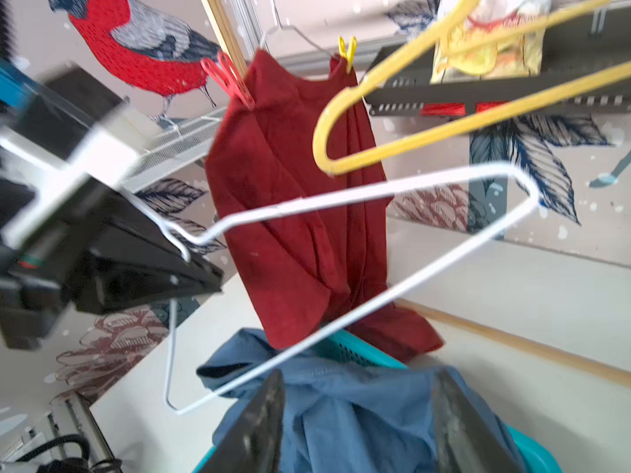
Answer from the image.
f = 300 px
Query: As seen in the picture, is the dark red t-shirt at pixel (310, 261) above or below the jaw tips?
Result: above
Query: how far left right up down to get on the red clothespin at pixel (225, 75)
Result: 5.2 inches left, 2.7 inches up
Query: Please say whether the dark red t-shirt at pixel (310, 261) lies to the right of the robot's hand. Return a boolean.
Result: false
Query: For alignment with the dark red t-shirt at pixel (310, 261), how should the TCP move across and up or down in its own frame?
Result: 2.2 inches left, 5.0 inches down
